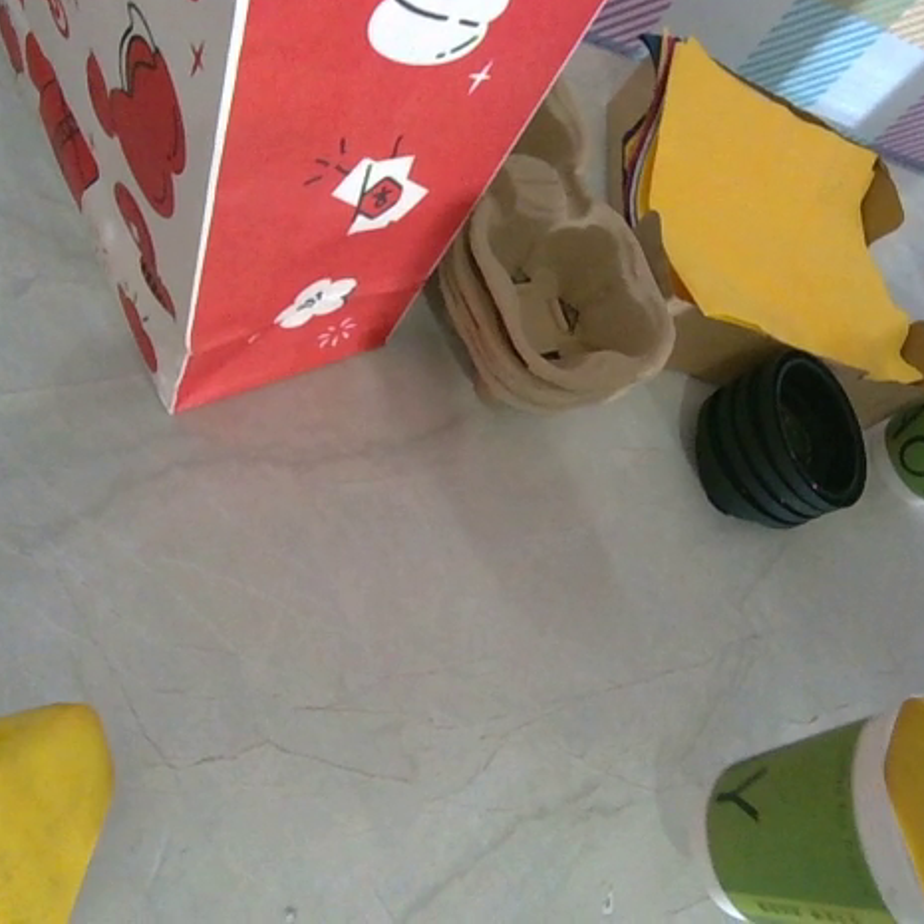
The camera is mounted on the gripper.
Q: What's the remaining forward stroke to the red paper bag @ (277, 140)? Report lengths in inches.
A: 6.1in more.
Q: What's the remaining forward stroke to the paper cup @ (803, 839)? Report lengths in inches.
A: 4.5in more.
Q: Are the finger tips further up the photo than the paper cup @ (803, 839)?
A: Yes.
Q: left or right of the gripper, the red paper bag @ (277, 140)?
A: Should be left.
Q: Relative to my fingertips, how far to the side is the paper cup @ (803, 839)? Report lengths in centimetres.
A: Around 10.9cm to the right.
